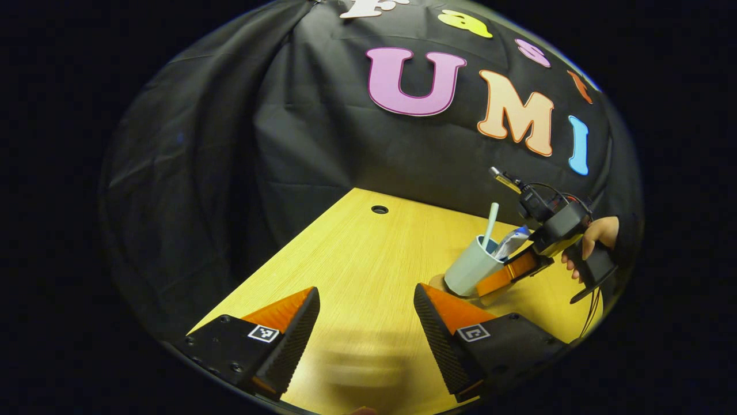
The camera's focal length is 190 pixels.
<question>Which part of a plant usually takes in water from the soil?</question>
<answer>The roots</answer>
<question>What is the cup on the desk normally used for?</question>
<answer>Holding drinks or toothbrushes</answer>
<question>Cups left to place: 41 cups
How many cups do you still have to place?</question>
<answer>41 cups</answer>
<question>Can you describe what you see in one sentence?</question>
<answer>A hand on the right holds a black gripper with orange fingers around a cup on a yellow wooden desk, with colourful letters on a black cloth behind and my own gripper's jaws in front.</answer>
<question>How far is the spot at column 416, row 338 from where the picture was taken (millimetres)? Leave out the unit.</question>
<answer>194</answer>
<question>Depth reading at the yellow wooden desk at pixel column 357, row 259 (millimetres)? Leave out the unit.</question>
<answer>339</answer>
